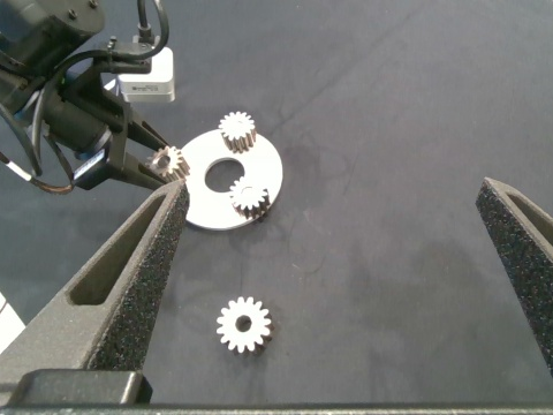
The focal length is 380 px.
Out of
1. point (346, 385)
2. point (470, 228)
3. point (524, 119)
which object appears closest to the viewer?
point (346, 385)

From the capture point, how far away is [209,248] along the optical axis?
16.51 inches

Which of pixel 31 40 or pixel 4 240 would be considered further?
pixel 4 240

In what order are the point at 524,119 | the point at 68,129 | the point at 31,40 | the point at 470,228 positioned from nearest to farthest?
the point at 31,40 < the point at 68,129 < the point at 470,228 < the point at 524,119

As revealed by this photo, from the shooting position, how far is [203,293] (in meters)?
0.397

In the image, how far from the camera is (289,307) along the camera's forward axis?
380mm

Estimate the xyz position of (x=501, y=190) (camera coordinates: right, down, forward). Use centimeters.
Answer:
(6.8, -0.5, 10.8)

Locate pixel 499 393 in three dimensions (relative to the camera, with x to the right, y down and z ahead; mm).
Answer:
(201, 168, 323)

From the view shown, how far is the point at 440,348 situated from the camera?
34.5 cm

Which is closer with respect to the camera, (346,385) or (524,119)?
(346,385)

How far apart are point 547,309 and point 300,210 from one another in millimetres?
346

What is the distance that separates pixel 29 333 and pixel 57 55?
10.30 inches

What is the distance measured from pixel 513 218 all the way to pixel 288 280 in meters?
0.307

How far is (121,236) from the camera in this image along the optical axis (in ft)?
0.315

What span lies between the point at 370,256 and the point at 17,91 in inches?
13.25

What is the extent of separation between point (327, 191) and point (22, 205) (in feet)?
1.231

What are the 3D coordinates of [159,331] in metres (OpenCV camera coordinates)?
(-0.118, 0.125, 0.385)

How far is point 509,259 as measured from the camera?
0.330ft

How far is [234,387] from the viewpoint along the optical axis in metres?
0.352

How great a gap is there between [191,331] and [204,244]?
93 mm

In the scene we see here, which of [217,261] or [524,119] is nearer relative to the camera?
[217,261]

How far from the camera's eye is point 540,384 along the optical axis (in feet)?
1.055

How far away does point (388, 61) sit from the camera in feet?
1.696
